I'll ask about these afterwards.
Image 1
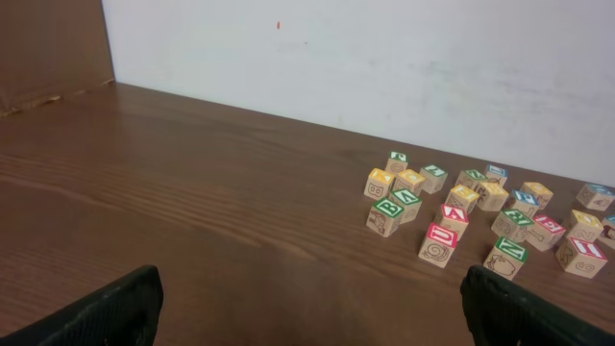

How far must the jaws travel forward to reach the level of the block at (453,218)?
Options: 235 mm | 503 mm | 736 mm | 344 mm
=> 235 mm
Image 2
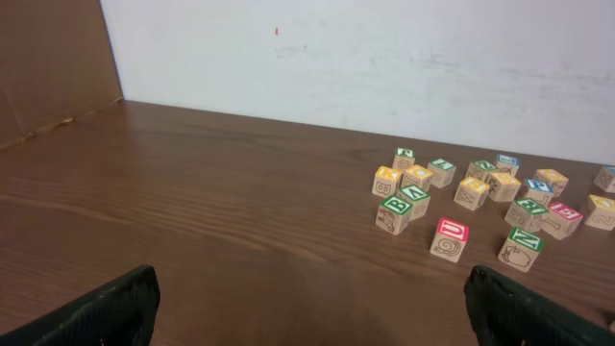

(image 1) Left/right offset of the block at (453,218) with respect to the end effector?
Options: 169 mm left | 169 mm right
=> 169 mm right
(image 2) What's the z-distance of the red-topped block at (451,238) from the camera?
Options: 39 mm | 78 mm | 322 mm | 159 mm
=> 322 mm
